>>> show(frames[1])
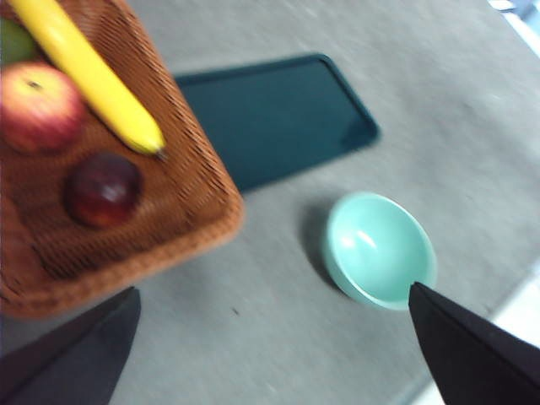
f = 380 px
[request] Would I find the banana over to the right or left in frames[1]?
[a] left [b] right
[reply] a
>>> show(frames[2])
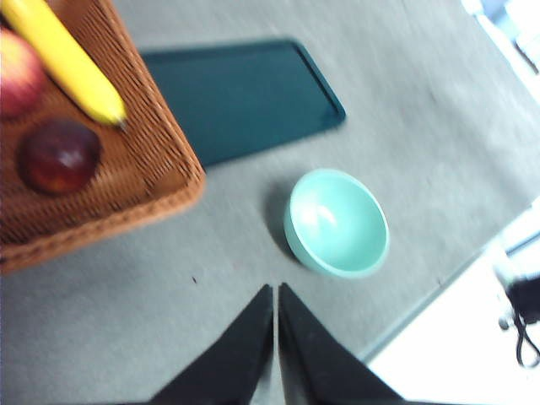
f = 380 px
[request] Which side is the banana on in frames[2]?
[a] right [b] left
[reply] b
